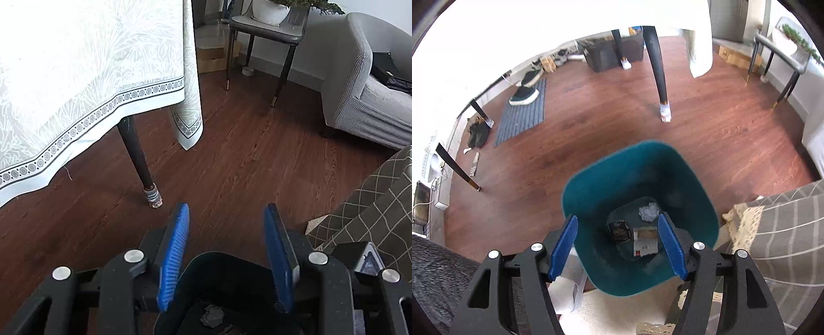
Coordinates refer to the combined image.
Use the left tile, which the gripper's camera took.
i need the depth for the plant @ x=278, y=14
I need it in cm. Round it.
117
i need the depth for pixel x=296, y=158
I need it in cm. Round it.
107
i need the depth for the white cloth @ x=23, y=71
I need it in cm. Round it.
21
i need the depth for the black leg @ x=140, y=156
I need it in cm. Round it.
66
